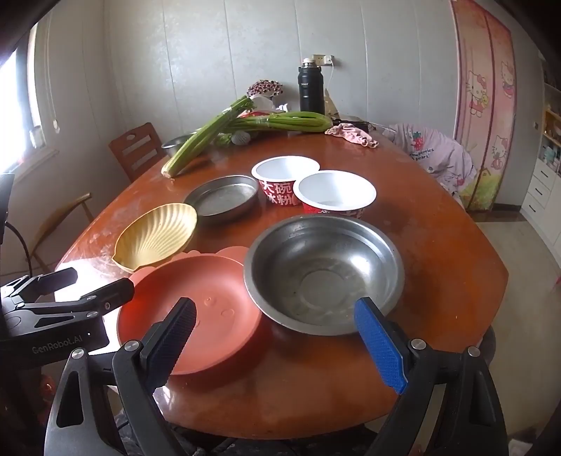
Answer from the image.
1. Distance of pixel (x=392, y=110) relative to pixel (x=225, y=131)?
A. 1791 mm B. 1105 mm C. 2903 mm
B.
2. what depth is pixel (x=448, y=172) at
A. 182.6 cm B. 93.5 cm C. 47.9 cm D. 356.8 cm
B.
